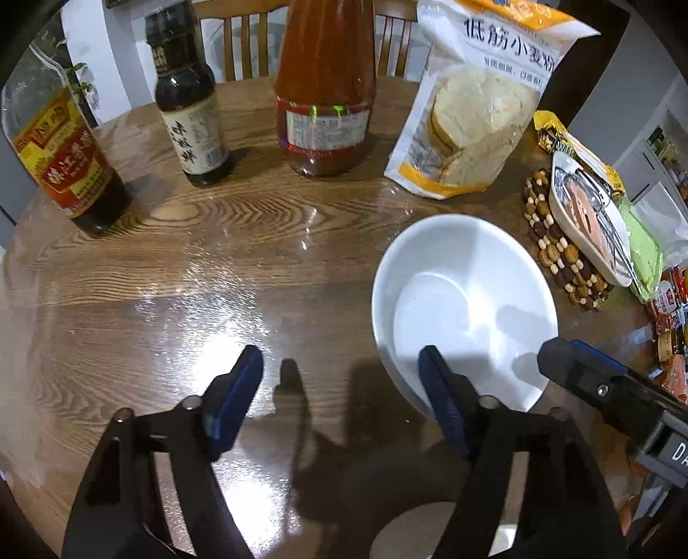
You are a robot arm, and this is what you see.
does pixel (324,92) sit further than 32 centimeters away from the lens nope
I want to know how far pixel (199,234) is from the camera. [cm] about 17.1 centimeters
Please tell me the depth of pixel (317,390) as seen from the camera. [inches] about 5.5 inches
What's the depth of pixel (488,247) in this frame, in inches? about 5.6 inches
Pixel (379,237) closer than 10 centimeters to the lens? nope
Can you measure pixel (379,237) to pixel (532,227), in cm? about 15.9 centimeters
